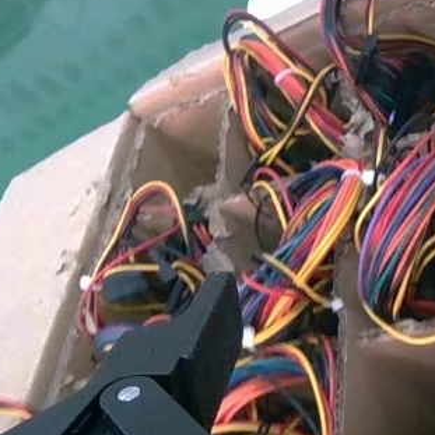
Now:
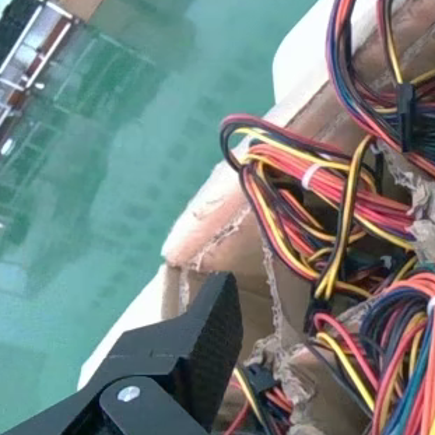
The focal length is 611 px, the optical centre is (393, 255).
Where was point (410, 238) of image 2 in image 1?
[340, 144]
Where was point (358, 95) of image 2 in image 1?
[336, 33]
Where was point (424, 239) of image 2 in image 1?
[350, 146]
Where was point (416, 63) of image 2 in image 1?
[384, 26]
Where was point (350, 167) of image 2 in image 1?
[314, 80]
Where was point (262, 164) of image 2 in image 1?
[248, 55]
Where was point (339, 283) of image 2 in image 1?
[278, 159]
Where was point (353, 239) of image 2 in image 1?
[298, 133]
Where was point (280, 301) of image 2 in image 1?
[225, 163]
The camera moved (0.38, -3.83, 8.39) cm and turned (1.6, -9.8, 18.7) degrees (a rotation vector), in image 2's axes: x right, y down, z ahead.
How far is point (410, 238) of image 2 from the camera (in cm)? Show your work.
In image 1: (340, 144)
Lens distortion: small
Corrected for the turn = (340, 144) rotated by (-1.6, 9.8, -18.7) degrees = (413, 168)
Shift in y = 168 − 238 = -70 px
Pixels from centre = 168 − 255 = -87 px
Depth = (focal length × move down − pixels from centre × move ahead) ÷ shift = (611 × (-3.83) − (-87) × 8.39) ÷ (-70) = (-2340.13 − (-729.93)) ÷ (-70) = -1610.2 ÷ (-70) = 23.0 cm
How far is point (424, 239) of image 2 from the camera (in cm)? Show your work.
In image 1: (350, 146)
Lens distortion: small
Corrected for the turn = (350, 146) rotated by (-1.6, 9.8, -18.7) degrees = (423, 166)
Shift in y = 166 − 239 = -73 px
Pixels from centre = 166 − 255 = -89 px
Depth = (focal length × move down − pixels from centre × move ahead) ÷ shift = (611 × (-3.83) − (-89) × 8.39) ÷ (-73) = (-2340.13 − (-746.71)) ÷ (-73) = -1593.42 ÷ (-73) = 21.8 cm
